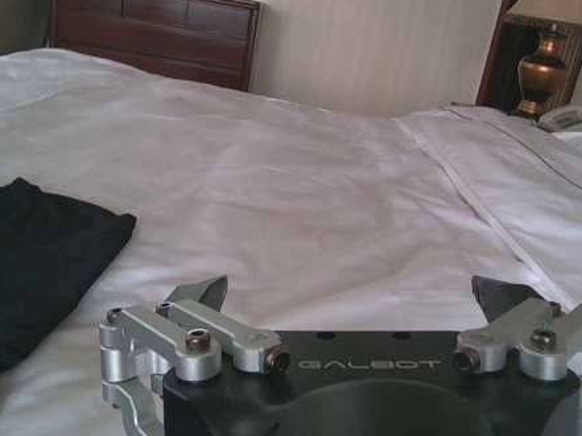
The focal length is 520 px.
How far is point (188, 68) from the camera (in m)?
3.02
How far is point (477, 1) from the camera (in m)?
3.49
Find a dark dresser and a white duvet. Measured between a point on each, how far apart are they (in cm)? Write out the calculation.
Dark dresser: at (176, 31), depth ~ 296.3 cm
White duvet: at (339, 219), depth ~ 74.2 cm
Offset across the image ~ 123.0 cm
Depth offset = 296.3 - 74.2 = 222.1 cm
Straight-line distance = sqrt(offset across the image**2 + depth offset**2) = sqrt(123.0**2 + 222.1**2) = 253.9 cm
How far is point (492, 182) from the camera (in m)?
0.92
